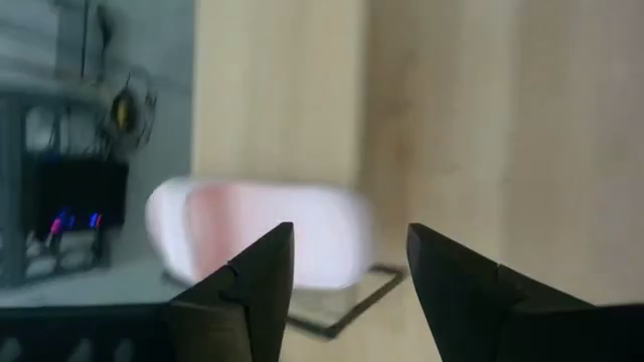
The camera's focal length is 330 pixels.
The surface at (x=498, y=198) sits 0.337 metres from the camera.
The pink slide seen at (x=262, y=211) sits 0.267 metres from the camera.
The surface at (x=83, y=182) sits 2.000 metres from the camera.
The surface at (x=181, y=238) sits 0.270 metres from the camera.
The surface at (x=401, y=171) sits 0.386 metres from the camera.
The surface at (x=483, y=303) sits 0.065 metres from the camera.
